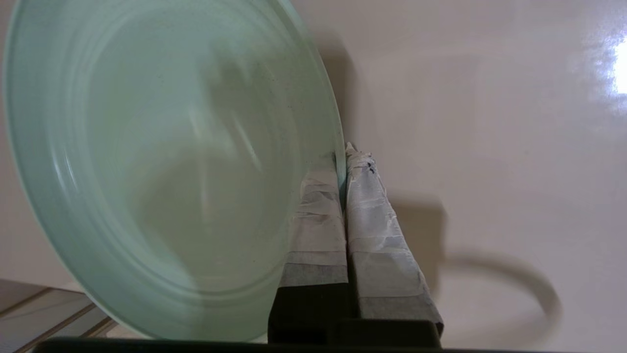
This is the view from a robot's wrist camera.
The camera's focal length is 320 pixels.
Could you tell me how far apart the spot at 16,98 and the spot at 124,301 really are in inches?
Between the spot at 16,98 and the spot at 124,301, the distance is 5.1 inches.
So how far away from us is the spot at 57,84 in this picture in inches?
The image puts the spot at 57,84 at a depth of 6.9 inches.
quick q: the spot at 279,198 under 20 inches from the cam?
yes
